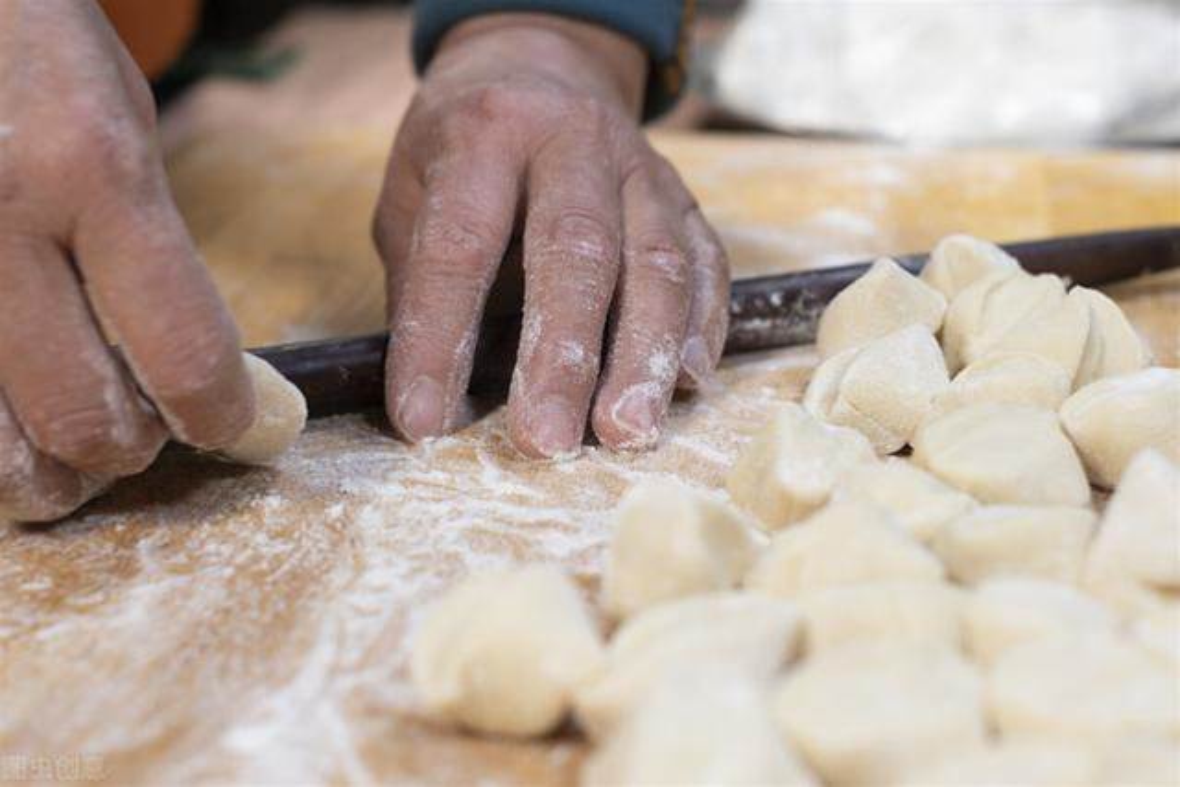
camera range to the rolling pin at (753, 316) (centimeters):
56.1
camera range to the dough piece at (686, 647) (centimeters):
40.7
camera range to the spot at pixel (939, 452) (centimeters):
47.5
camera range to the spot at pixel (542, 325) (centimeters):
51.1
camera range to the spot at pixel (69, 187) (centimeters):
43.8
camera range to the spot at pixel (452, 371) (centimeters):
51.8
